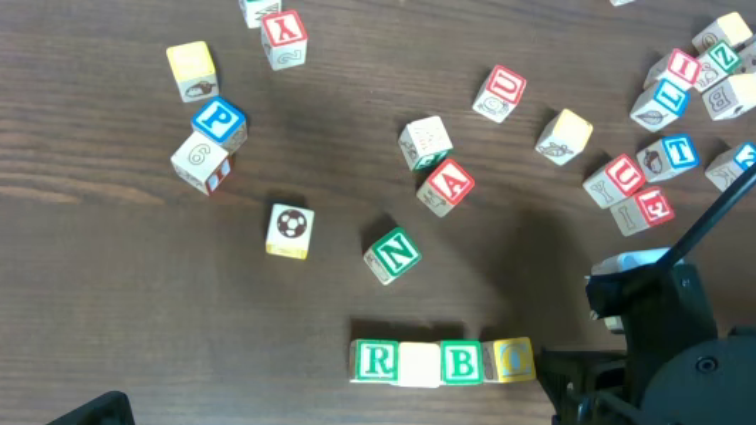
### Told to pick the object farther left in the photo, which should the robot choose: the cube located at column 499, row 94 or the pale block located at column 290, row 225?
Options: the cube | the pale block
the pale block

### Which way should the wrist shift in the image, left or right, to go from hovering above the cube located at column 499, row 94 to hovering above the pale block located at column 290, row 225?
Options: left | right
left

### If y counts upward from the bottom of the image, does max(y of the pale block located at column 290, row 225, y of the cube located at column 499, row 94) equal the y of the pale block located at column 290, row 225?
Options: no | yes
no

